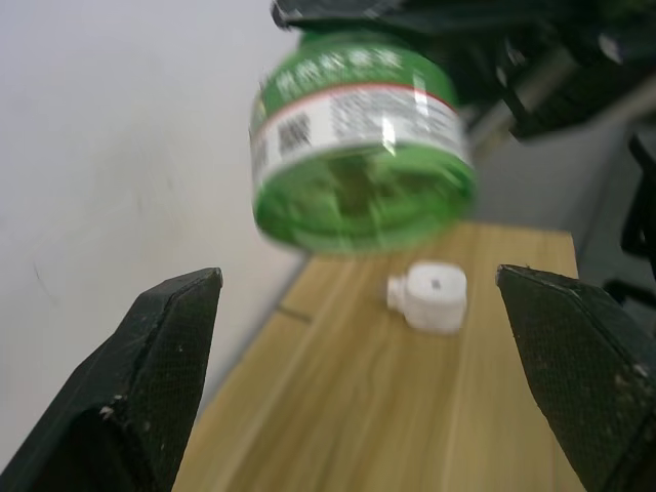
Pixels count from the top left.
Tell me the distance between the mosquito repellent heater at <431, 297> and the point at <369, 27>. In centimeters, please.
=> 29.4
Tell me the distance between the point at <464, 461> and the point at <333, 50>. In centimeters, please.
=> 28.3
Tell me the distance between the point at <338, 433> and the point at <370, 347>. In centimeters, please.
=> 8.9
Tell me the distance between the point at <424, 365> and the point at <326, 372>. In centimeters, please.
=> 8.6
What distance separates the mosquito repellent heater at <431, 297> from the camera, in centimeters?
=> 36.0
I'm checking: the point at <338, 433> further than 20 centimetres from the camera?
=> yes
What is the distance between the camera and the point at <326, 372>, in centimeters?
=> 35.5
